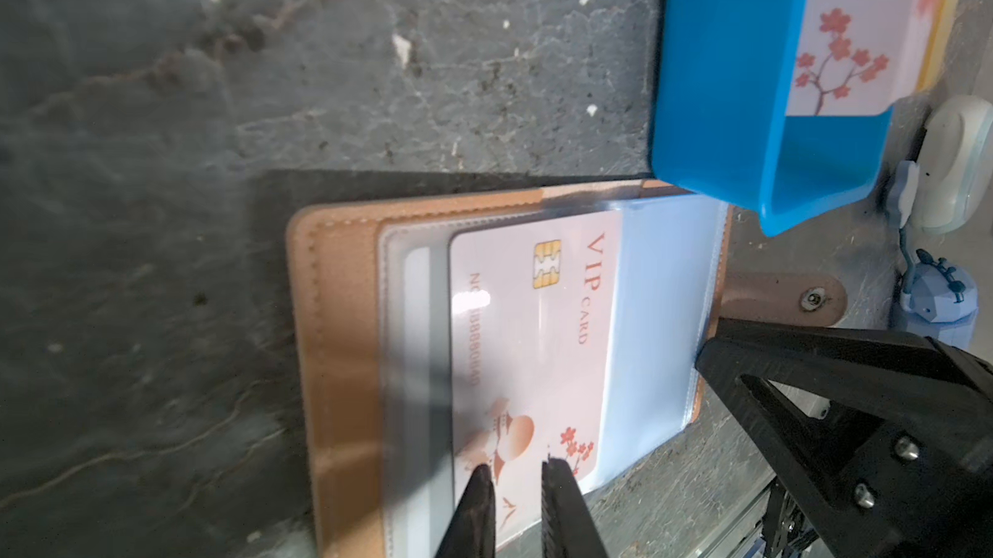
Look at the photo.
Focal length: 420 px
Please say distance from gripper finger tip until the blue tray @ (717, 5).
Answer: 4.8 inches
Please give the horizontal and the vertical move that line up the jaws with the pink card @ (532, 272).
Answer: 0.1 inches to the right, 1.5 inches up
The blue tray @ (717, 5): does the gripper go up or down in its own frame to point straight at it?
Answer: up
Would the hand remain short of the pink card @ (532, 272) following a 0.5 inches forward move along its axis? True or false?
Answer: true
